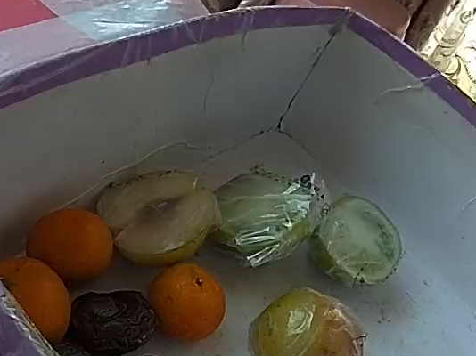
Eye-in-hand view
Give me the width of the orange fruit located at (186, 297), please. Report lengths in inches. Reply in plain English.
A grasp on the orange fruit located at (186, 297) requires a jaw opening of about 1.3 in.

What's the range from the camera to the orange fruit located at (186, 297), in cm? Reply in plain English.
The orange fruit located at (186, 297) sits 25.2 cm from the camera.

